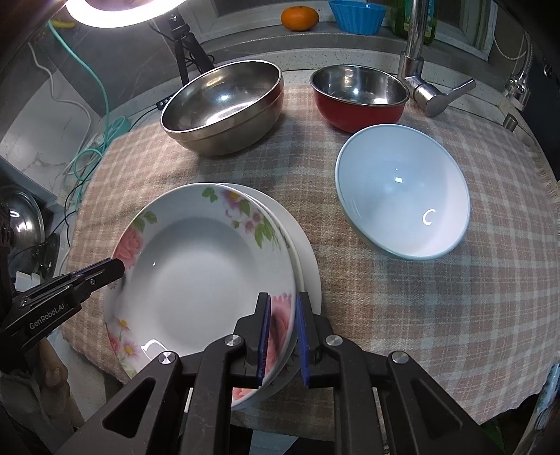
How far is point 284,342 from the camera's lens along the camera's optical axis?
0.11 meters

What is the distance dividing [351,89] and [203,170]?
0.694 feet

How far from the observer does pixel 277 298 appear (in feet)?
0.42

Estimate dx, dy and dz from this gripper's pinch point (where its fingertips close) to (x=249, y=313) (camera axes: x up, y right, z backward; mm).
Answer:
(-14, -24, -20)

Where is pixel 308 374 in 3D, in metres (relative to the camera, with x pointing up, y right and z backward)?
(-0.046, 0.010, -0.066)

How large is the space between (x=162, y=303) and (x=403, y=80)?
407 mm

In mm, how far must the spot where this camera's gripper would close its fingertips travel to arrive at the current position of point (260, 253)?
37

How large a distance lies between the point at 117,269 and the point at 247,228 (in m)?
0.13

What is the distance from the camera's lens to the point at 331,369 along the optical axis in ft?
0.22

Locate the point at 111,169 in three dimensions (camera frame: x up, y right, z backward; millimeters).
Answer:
(138, -320, -297)

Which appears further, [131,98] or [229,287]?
[131,98]

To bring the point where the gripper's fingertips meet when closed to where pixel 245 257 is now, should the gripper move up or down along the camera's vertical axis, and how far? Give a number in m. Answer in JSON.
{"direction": "up", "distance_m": 0.026}

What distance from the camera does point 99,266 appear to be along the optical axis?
0.14m

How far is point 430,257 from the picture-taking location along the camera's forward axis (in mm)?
113

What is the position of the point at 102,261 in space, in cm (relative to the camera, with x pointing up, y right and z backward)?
(-1.7, -16.0, -14.4)

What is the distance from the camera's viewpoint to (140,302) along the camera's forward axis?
16.3 cm

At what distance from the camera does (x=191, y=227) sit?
0.572ft

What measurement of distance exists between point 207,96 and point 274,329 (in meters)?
0.28

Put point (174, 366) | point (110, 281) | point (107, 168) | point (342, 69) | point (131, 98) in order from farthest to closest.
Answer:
point (131, 98), point (107, 168), point (342, 69), point (110, 281), point (174, 366)

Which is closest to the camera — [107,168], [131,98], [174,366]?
[174,366]

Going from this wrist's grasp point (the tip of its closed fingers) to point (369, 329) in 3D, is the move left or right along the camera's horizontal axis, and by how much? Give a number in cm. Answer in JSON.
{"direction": "right", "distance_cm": 7.0}

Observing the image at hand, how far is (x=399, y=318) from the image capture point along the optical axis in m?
0.15

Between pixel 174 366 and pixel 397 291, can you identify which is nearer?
pixel 174 366

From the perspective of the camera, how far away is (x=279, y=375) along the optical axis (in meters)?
0.13

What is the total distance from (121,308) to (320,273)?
0.18 metres

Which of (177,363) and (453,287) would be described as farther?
(453,287)

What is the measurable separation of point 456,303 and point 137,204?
38.3cm
